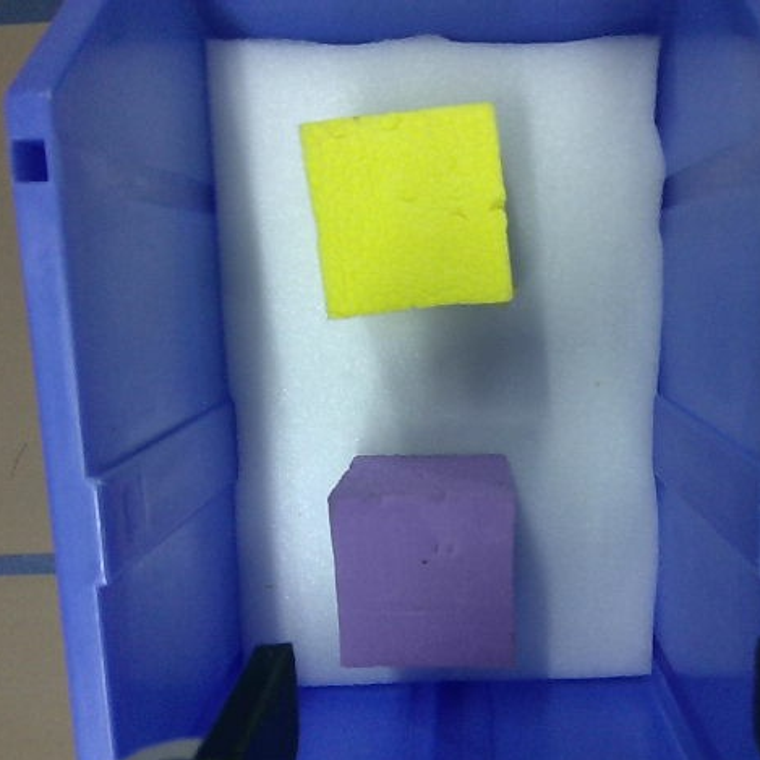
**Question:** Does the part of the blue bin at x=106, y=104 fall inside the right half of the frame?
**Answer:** no

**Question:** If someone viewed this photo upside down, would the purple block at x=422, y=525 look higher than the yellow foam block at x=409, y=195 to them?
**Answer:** yes

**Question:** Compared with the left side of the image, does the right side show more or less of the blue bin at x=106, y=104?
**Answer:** less

